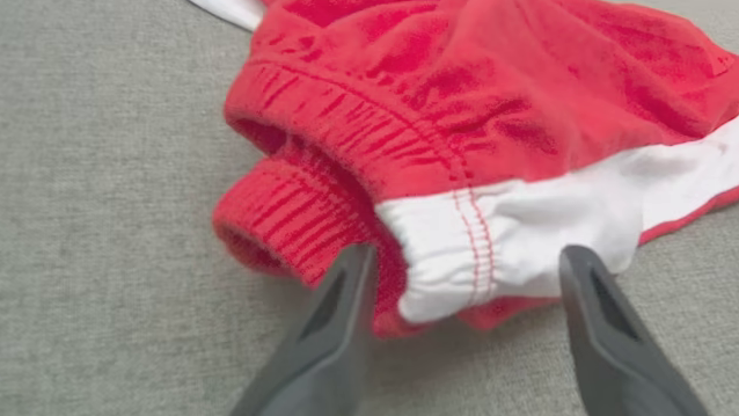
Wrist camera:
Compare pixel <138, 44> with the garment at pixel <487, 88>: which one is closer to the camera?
garment at pixel <487, 88>
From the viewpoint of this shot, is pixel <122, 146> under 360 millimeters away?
Yes
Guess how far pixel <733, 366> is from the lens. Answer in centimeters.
16.8
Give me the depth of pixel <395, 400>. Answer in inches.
5.8
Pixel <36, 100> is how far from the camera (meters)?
0.201
